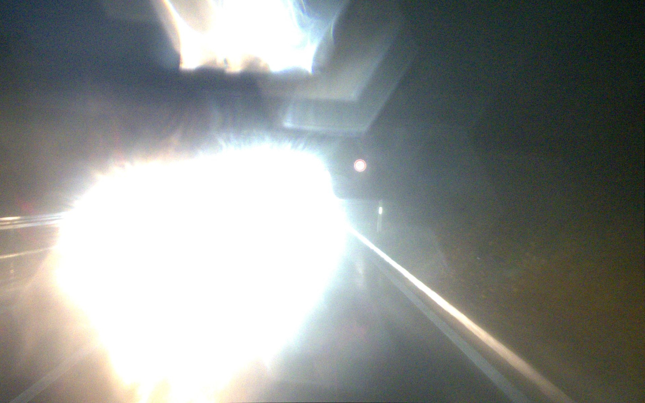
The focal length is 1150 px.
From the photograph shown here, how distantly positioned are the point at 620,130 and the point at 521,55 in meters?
9.92

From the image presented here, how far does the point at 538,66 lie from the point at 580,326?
18.9 meters

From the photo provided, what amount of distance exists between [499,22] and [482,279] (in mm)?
15841

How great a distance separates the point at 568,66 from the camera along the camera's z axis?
30205mm

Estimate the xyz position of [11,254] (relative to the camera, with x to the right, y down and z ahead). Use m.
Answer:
(-6.83, 1.25, 25.45)

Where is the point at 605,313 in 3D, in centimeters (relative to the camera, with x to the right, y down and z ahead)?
(292, 119, 1180)

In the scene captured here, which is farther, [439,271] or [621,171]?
[439,271]

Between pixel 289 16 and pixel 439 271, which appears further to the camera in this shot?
pixel 289 16

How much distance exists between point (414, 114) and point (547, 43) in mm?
27766

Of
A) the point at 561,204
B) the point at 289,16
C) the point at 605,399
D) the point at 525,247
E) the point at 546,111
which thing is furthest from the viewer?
the point at 289,16

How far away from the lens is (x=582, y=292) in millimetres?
13089

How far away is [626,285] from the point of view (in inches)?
491

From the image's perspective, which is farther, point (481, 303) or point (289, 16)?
point (289, 16)

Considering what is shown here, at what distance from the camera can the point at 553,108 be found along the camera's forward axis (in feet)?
96.3

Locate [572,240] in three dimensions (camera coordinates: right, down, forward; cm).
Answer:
(321, 54, 1461)

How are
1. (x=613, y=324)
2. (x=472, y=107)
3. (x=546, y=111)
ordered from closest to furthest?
(x=613, y=324) → (x=546, y=111) → (x=472, y=107)

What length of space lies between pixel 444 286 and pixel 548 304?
3.65 metres

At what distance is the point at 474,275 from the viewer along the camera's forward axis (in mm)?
17257

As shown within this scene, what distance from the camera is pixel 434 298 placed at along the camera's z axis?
15964 millimetres

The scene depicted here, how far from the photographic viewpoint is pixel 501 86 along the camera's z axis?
3100 cm

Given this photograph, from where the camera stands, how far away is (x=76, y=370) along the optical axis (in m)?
9.56

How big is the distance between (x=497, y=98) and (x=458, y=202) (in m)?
10.0

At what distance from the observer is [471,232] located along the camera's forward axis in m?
21.3
